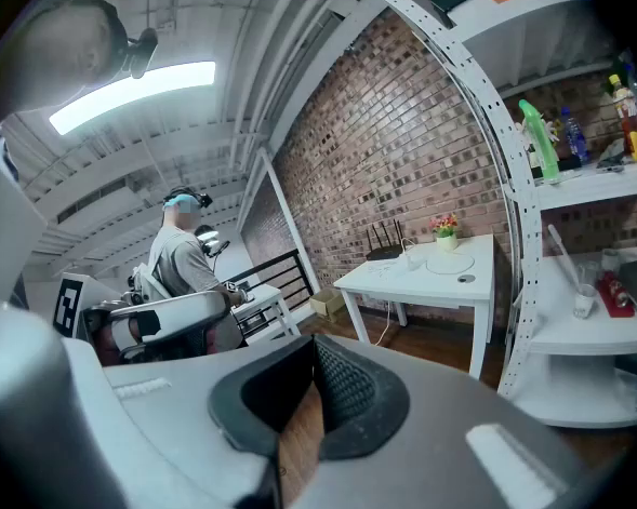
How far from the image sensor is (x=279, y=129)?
1.69 metres

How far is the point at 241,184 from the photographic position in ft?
10.92

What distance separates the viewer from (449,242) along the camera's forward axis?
708 mm

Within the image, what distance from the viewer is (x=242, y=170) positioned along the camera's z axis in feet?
7.67

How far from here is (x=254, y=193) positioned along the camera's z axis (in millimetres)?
3130

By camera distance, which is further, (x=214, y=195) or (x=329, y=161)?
(x=214, y=195)

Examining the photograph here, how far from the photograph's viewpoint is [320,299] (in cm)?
208.5

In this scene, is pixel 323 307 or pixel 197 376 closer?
pixel 197 376

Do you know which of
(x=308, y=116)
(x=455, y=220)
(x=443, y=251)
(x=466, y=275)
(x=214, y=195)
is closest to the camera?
(x=466, y=275)

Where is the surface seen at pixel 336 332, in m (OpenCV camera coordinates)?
(0.191, 0.808, 1.593)

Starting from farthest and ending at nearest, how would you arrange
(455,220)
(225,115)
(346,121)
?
(225,115) > (346,121) > (455,220)

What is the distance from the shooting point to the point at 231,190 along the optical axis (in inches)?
126.68

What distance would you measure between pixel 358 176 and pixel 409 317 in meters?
1.28

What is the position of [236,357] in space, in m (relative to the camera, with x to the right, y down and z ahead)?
(-0.043, 0.054, 0.072)

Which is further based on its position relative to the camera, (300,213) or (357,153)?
(300,213)

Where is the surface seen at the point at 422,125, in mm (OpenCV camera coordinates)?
(598, -743, 705)

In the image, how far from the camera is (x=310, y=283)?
2352 millimetres

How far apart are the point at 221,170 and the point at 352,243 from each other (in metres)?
2.78

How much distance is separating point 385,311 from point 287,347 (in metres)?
1.69

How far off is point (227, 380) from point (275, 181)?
2243 millimetres

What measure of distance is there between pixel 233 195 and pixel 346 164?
9.873 feet

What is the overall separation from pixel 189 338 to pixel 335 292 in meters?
2.05

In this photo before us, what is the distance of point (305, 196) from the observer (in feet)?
6.13
